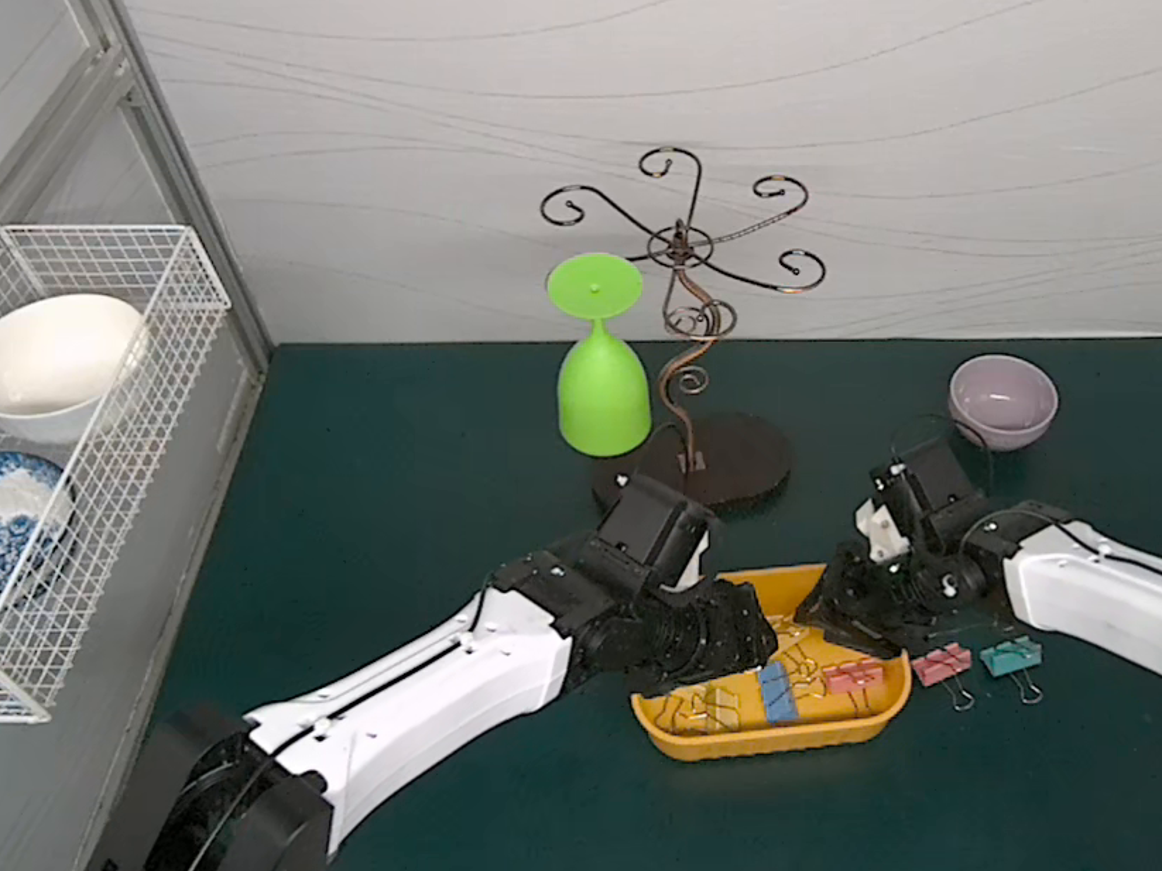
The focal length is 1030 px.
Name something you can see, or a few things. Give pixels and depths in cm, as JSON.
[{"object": "green plastic goblet", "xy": [605, 403], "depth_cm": 88.5}, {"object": "bronze wire cup stand", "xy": [696, 311], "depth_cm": 94.8}]
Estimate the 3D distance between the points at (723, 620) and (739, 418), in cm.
42.7
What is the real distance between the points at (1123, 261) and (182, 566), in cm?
108.8
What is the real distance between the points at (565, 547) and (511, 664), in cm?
13.6
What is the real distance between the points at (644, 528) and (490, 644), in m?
0.145
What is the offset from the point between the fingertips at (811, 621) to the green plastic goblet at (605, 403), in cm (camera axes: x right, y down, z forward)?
-18.1, -19.5, -4.6
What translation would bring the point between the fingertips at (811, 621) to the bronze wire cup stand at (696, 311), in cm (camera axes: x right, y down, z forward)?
-10.3, -28.2, 1.6
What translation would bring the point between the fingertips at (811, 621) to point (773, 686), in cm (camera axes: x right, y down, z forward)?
-3.4, 6.2, 1.3
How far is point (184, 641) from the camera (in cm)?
99.1
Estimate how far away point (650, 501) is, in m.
0.679
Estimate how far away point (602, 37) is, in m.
0.966
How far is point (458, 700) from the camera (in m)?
0.530
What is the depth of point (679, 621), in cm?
73.8
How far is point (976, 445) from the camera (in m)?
1.125
